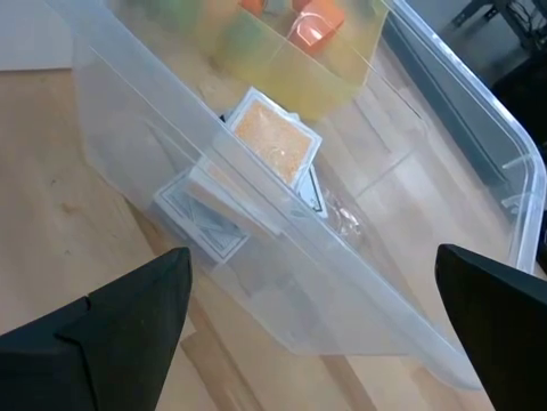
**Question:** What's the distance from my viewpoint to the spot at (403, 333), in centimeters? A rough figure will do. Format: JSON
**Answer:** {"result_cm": 14}

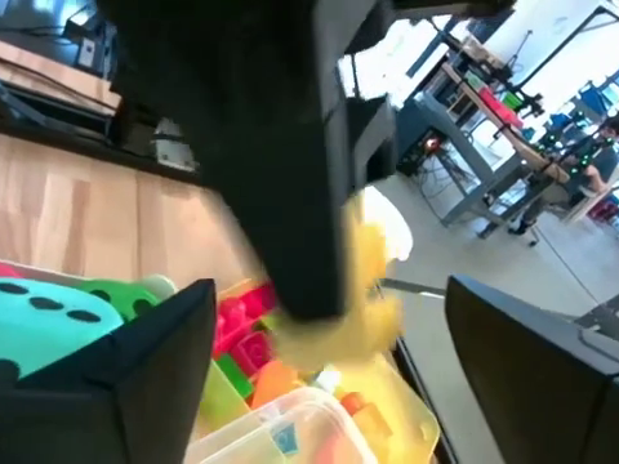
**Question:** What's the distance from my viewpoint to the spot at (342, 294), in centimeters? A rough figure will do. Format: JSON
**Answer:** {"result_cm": 8}

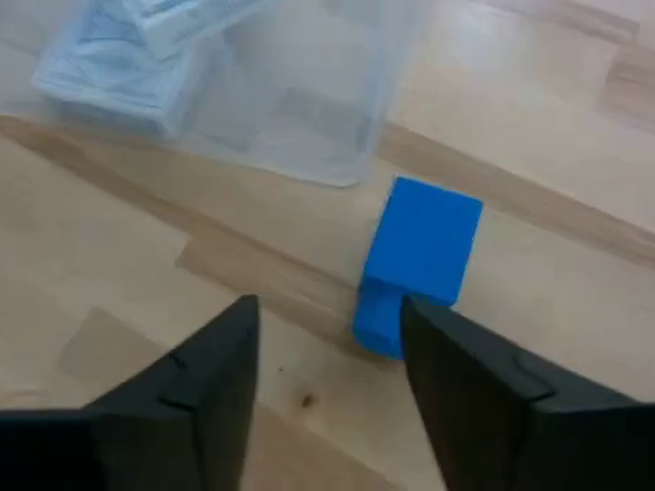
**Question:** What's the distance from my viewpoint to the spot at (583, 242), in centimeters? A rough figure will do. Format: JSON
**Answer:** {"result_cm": 18}

